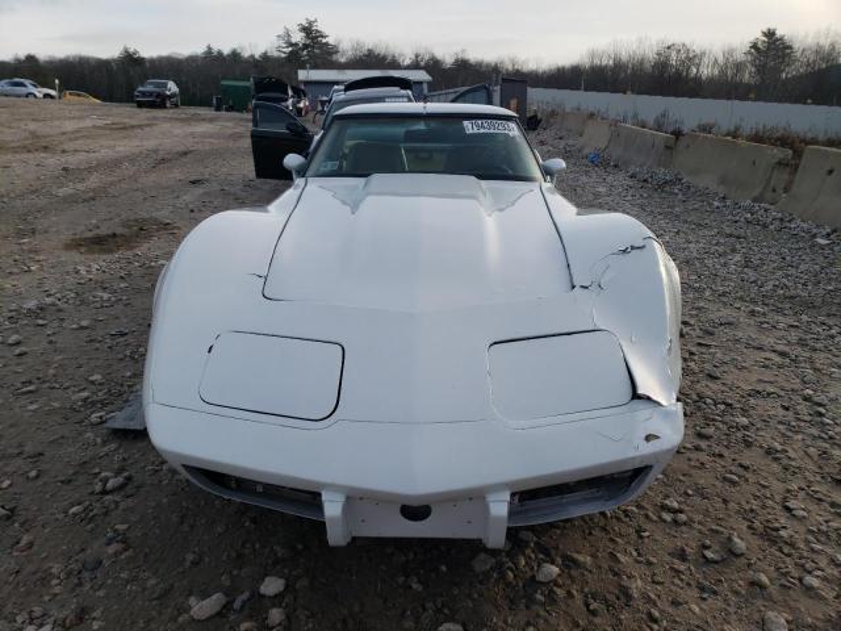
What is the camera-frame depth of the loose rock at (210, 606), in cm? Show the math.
Edges: (190, 616), (227, 598)
Actual size across the line of sight: about 12.5 cm
Apparent size = sqrt((227 - 190)^2 + (616 - 598)^2) = 41 px
Focal length: about 580 px
Depth = focal length * actual size / apparent size = 580 * 12.5 / 41 = 176.8 cm
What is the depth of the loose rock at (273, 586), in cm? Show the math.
Edges: (259, 587), (285, 587)
Actual size across the line of sight: about 8.6 cm
Apparent size = 285 - 259 = 26 px
Depth = focal length * actual size / apparent size = 580 * 8.6 / 26 = 191.8 cm
